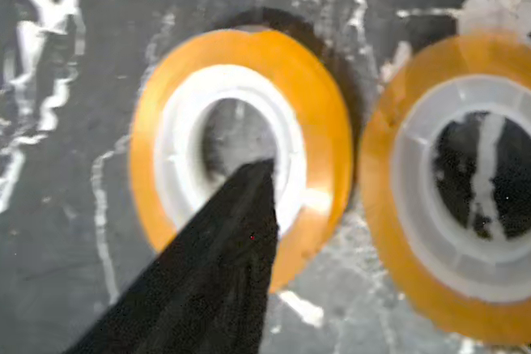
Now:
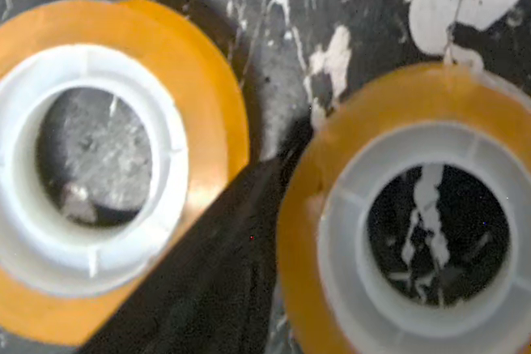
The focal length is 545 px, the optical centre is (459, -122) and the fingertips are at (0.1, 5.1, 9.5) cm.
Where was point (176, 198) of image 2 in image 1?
[297, 193]
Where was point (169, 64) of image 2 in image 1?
[290, 82]
